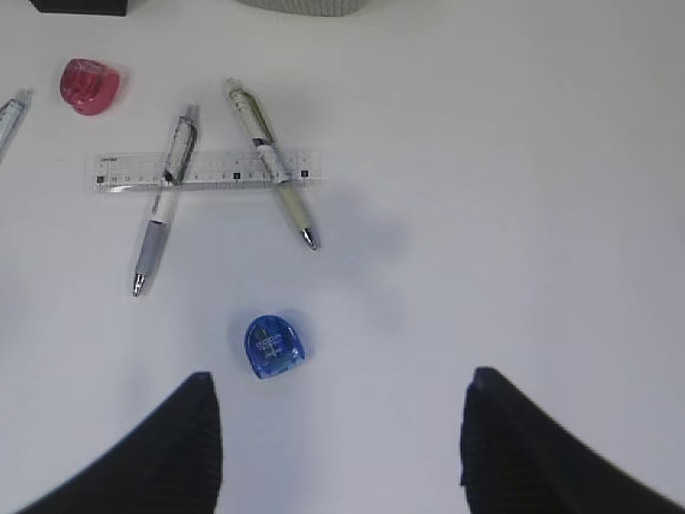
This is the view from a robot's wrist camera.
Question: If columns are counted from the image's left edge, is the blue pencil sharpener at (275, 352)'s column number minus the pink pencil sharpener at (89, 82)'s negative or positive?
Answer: Positive

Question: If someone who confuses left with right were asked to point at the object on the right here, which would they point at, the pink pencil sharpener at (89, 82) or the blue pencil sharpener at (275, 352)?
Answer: The pink pencil sharpener

